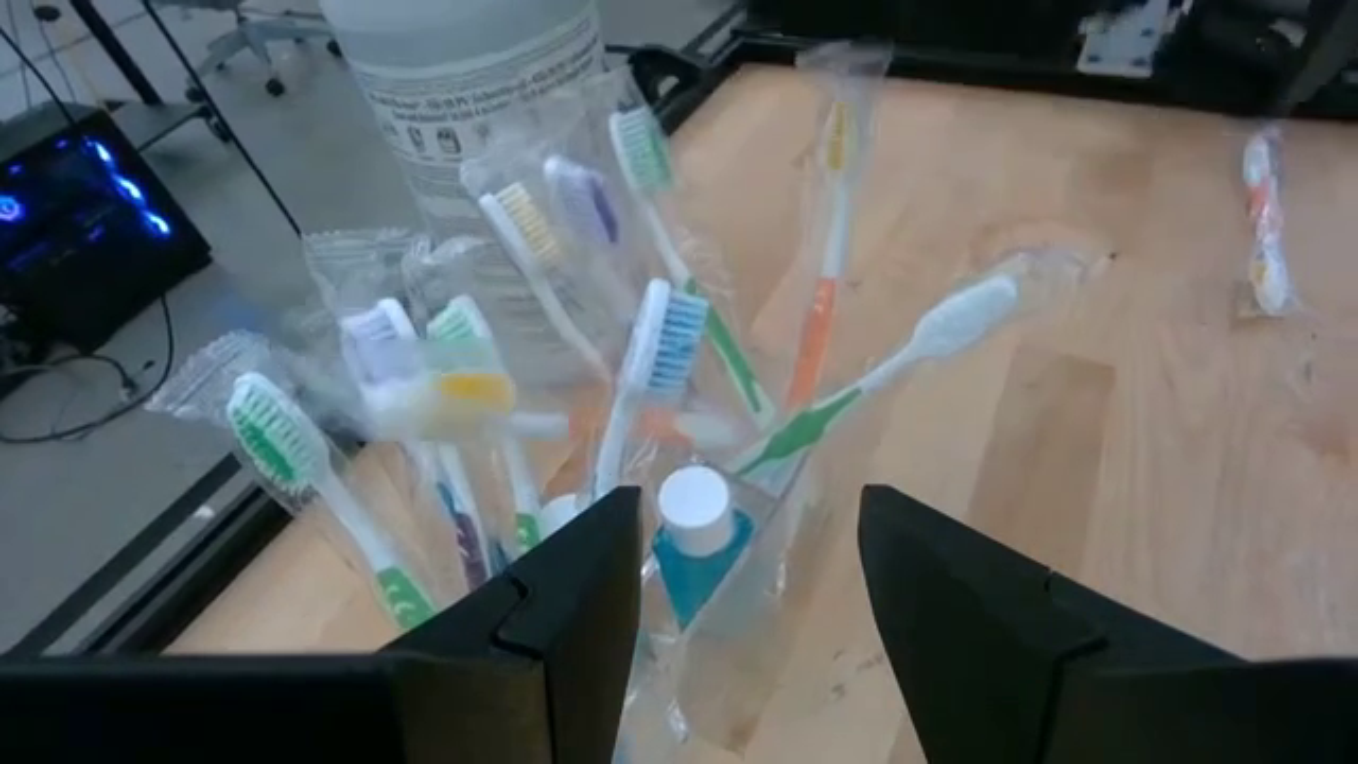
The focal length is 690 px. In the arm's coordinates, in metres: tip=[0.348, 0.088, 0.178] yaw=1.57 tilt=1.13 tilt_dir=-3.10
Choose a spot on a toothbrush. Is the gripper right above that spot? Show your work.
Toothbrush: at (285, 446)
Going straight down, the gripper lands: below the picture
Error right in the picture ≈ -0.113 m
Error up in the picture ≈ 0.047 m
Picture right, in the arm's axes = (cos(yaw), sin(yaw)) = (cos(1.57), sin(1.57)) = (0.001, 1.000)
Picture up, in the arm's axes = (-sin(yaw), cos(yaw)) = (-1.000, 0.001)
Move = error right * picture right + error up * picture up = -0.113 * (0.001, 1.000) + 0.047 * (-1.000, 0.001) = (-0.047, -0.113) m
New position = tip + move = (0.348, 0.088) + (-0.047, -0.113) = (0.301, -0.025) m
Length of the move = sqrt((-0.047)^2 + (-0.113)^2) = 0.122 m
Lined up (within 0.02 m)? 0.122 >= 0.02, so no
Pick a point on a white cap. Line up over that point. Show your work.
White cap: at (694, 491)
Going straight down, the gripper lands: below the picture
Error right in the picture ≈ -0.016 m
Error up in the picture ≈ 0.066 m
Picture right, in the arm's axes = (cos(yaw), sin(yaw)) = (cos(1.57), sin(1.57)) = (0.001, 1.000)
Picture up, in the arm's axes = (-sin(yaw), cos(yaw)) = (-1.000, 0.001)
Move = error right * picture right + error up * picture up = -0.016 * (0.001, 1.000) + 0.066 * (-1.000, 0.001) = (-0.066, -0.016) m
New position = tip + move = (0.348, 0.088) + (-0.066, -0.016) = (0.282, 0.072) m
Length of the move = sqrt((-0.066)^2 + (-0.016)^2) = 0.068 m
Lined up already (within 0.02 m)? 0.068 >= 0.02, so no
